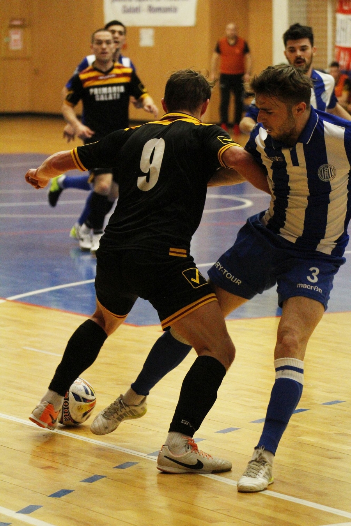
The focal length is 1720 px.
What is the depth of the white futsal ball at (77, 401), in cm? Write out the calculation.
Edge pixels: (86, 381), (63, 425)
Real size ≈ 23.1 cm
Size in pixels = √((86 - 63)² + (425 - 381)²) = 50 px
Depth = focal length · real size / size in pixels = 1720 · 23.1 / 50 = 794.6 cm
